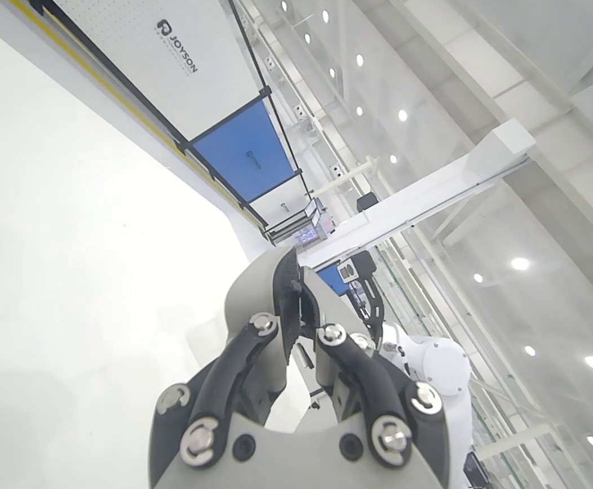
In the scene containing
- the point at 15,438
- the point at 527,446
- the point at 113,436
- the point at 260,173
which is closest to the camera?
the point at 15,438

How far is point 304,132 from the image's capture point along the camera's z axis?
4.997 m

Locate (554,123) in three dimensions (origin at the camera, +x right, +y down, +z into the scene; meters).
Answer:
(2.216, -1.050, 2.212)

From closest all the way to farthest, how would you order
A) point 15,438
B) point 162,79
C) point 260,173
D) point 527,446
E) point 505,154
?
point 15,438
point 162,79
point 505,154
point 260,173
point 527,446

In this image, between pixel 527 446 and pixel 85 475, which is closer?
pixel 85 475

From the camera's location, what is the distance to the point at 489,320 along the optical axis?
3997 millimetres

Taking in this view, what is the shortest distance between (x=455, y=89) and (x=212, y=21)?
102.45 inches

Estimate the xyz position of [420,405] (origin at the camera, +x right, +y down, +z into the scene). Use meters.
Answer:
(0.033, 0.043, 0.065)

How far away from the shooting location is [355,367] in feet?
0.247

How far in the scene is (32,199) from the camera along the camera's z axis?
0.222 m

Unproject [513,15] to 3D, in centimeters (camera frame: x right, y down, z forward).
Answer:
(182.2, -193.7, 219.8)

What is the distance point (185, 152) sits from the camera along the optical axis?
248.8 centimetres

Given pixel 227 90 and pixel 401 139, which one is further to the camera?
pixel 401 139

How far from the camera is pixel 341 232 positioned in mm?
3167

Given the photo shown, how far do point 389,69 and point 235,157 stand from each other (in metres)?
2.536

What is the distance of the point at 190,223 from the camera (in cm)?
50.5

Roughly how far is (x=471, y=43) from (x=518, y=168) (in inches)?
50.71

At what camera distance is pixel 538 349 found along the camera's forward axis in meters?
3.213

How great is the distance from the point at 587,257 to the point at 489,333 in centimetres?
226.9

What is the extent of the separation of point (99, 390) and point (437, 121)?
155.75 inches

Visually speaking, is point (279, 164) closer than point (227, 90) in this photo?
No

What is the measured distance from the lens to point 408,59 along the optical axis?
334.2cm

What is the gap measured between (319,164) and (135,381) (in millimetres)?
5010
